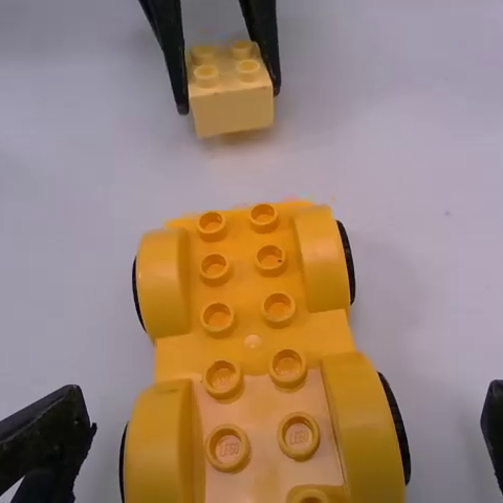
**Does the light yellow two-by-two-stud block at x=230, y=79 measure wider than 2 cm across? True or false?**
True

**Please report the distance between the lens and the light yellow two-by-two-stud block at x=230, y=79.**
16.1 cm

